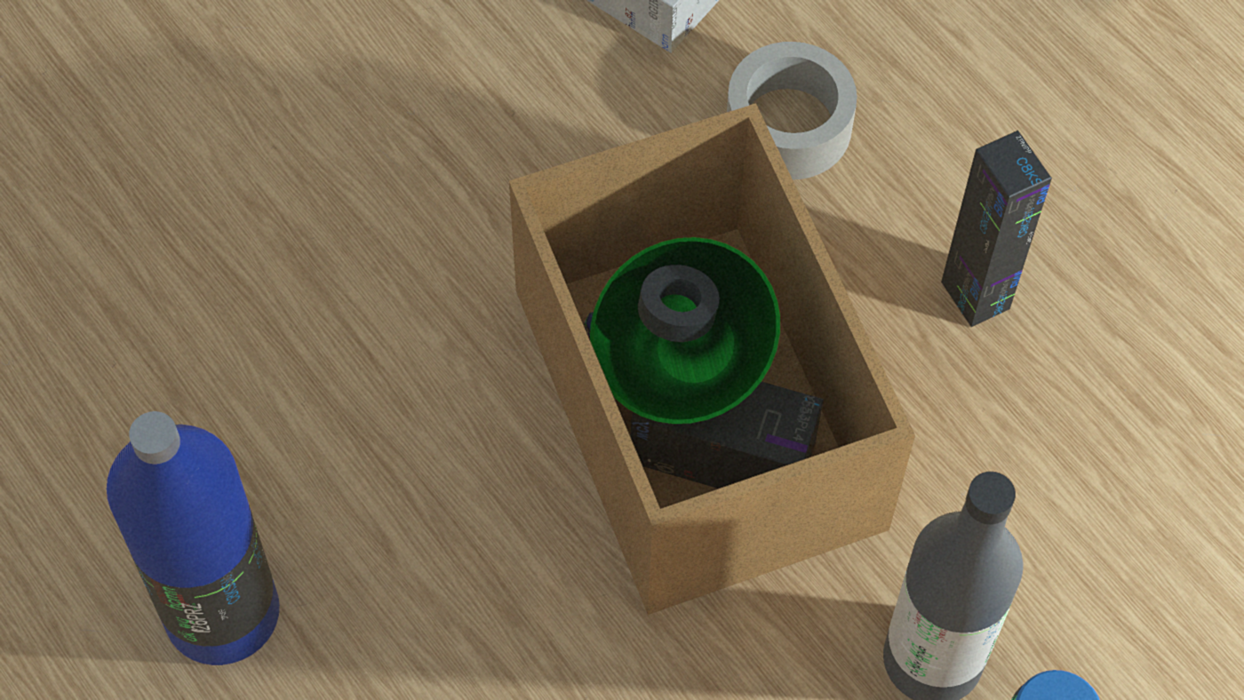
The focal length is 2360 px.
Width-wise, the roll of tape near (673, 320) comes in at 6 cm.
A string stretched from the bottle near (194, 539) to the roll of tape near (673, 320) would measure 40 cm.
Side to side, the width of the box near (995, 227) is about 6 cm.
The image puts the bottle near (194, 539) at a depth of 157 cm.
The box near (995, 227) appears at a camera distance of 178 cm.
